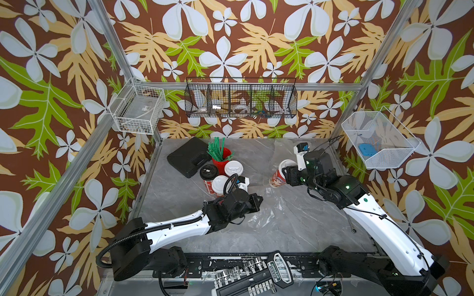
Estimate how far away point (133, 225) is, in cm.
44.1
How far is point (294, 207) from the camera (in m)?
0.93
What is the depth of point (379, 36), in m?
0.79
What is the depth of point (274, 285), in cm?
71.3
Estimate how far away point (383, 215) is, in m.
0.43
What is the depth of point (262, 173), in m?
1.06
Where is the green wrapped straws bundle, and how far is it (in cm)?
(216, 148), 96.2 cm
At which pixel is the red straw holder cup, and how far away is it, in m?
(219, 166), 0.878 m
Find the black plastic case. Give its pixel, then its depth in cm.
(189, 156), 107.3 cm
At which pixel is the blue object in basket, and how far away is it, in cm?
(366, 148), 82.2 cm
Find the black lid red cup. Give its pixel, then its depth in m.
(208, 172), 0.849 m
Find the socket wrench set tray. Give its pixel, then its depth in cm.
(255, 277), 72.8 cm
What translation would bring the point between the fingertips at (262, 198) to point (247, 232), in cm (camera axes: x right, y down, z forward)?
-6.5, 14.2, -1.3
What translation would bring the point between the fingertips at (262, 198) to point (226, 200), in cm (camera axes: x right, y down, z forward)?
-14.4, -3.2, -18.0
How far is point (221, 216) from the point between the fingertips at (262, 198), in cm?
23.9
